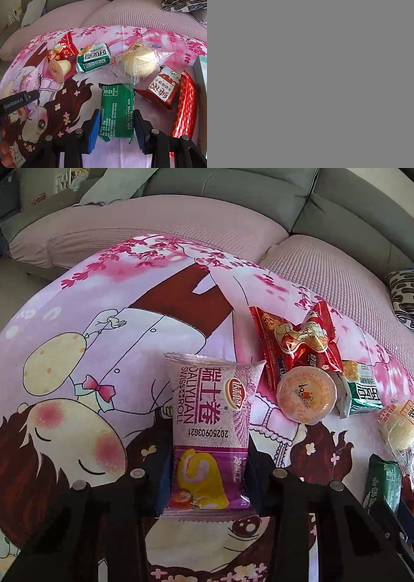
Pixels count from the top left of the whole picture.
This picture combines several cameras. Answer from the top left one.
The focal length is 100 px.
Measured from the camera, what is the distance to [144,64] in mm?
133

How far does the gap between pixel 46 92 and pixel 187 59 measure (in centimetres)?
30.8

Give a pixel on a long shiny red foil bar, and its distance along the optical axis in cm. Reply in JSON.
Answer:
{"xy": [186, 105], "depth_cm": 9.7}

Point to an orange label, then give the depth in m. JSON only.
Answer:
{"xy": [135, 47], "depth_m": 0.144}

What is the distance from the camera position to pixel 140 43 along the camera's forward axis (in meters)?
0.144

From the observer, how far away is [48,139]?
66 millimetres

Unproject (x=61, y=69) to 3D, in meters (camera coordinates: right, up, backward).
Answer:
(-0.078, 0.026, -0.176)

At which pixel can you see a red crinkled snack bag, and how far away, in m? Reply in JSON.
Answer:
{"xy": [63, 48], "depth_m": 0.194}

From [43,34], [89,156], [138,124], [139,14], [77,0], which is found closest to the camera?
[138,124]

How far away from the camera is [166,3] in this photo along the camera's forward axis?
27.8 centimetres

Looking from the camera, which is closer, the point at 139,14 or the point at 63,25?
the point at 139,14

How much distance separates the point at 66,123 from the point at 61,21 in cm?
52.7

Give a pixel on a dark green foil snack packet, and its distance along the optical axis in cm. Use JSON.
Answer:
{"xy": [116, 109], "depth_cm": 11.6}

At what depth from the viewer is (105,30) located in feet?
0.860

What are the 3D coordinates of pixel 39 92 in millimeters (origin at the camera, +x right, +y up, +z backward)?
(-140, -17, -195)

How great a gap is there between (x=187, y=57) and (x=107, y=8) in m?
0.422

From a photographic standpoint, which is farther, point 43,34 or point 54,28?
point 54,28

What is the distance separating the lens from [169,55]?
13.3 centimetres

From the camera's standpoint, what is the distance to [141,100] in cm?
14.4

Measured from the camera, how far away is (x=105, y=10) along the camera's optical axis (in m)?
0.382

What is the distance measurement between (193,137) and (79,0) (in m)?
1.063

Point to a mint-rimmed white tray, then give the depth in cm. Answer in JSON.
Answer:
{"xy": [203, 70], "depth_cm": 11.1}
